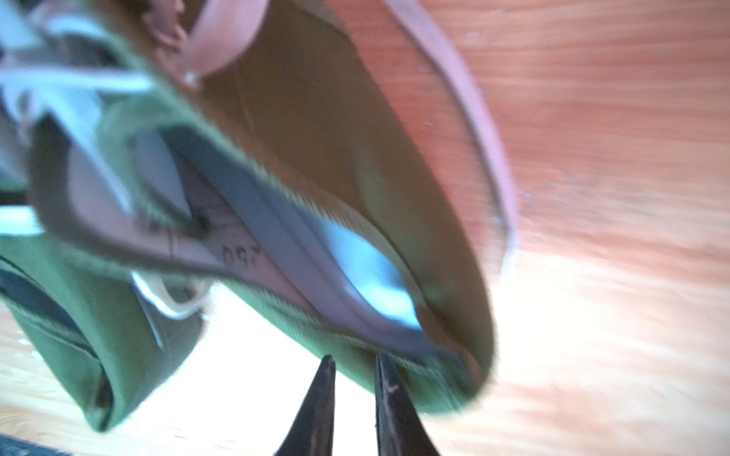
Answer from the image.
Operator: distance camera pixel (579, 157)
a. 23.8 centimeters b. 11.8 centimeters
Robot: b.
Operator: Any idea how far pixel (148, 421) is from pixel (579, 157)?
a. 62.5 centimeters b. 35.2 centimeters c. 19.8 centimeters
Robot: b.
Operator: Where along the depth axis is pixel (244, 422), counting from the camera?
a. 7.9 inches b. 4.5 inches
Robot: a.
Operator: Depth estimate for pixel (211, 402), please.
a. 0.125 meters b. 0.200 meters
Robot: b.
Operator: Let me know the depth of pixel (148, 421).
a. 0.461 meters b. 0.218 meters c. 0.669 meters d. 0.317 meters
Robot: b.
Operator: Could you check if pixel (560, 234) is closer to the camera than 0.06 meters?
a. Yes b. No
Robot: b.
